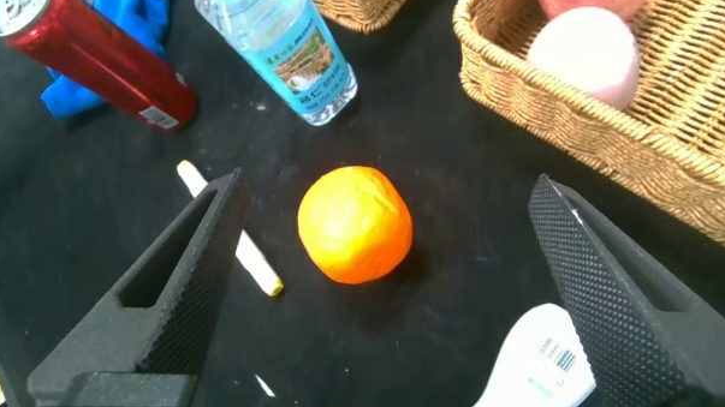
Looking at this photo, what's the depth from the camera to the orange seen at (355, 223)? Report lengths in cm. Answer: It's about 22.6cm away.
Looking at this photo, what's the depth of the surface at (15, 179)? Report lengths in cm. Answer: It's about 42.9cm away.
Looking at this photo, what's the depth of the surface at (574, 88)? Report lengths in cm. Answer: It's about 20.9cm away.
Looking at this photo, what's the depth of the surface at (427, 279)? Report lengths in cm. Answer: It's about 27.2cm away.
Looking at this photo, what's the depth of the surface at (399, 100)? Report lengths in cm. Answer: It's about 31.5cm away.
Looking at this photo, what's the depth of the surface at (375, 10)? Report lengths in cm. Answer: It's about 32.3cm away.
